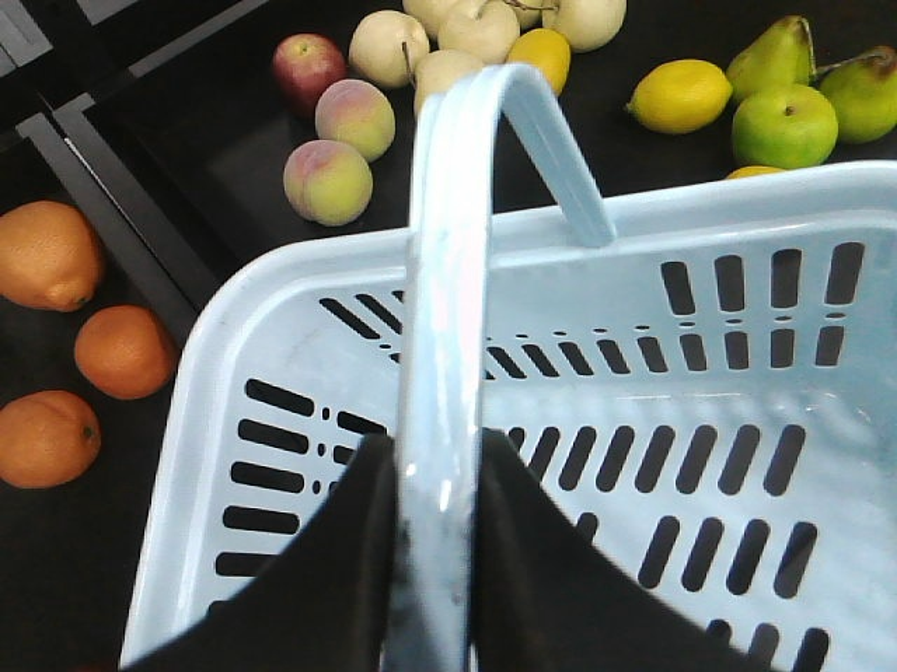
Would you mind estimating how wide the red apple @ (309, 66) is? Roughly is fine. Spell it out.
Sixty-seven millimetres

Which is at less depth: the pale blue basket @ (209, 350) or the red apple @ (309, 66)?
The pale blue basket

